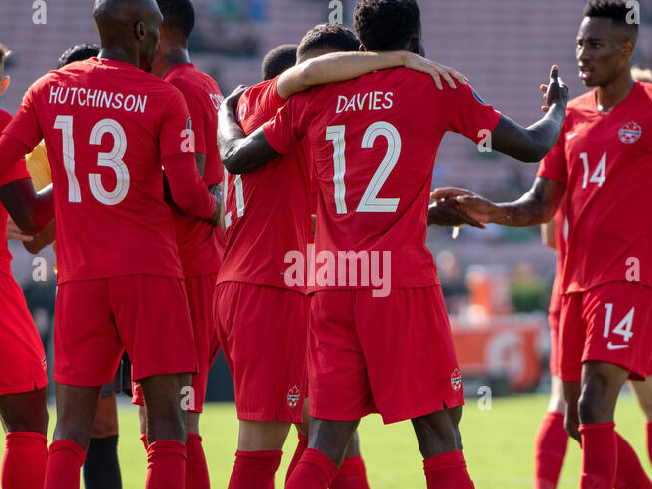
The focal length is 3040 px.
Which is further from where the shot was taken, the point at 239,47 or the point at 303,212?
the point at 239,47

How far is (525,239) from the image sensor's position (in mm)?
56818

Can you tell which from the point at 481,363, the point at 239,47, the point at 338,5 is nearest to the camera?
the point at 338,5

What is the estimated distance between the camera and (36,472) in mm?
12884

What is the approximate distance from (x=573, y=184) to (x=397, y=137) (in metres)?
3.34

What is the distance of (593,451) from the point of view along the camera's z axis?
46.1ft

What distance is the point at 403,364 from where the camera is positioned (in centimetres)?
1138

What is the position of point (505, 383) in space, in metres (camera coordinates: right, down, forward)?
(2.75, 2.13, 46.58)

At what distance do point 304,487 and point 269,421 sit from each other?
0.80m

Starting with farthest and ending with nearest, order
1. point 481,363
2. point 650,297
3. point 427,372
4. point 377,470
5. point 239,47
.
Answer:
point 239,47
point 481,363
point 377,470
point 650,297
point 427,372

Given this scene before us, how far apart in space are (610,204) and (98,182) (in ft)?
10.0

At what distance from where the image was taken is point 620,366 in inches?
554

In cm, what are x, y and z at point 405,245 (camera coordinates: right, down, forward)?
(30, 1, 1157)

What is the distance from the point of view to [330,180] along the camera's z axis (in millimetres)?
11767

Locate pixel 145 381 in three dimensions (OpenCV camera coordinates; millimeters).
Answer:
(-733, 557, 12360)

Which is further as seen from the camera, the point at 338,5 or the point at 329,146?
the point at 338,5

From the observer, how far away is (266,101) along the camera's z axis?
501 inches

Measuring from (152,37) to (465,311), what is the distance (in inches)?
1413

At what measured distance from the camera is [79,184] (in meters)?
12.4

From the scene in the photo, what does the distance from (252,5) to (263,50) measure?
2408 mm

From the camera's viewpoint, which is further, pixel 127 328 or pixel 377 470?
pixel 377 470

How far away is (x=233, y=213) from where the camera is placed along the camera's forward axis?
13.0 m

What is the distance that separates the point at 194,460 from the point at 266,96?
1.62 metres
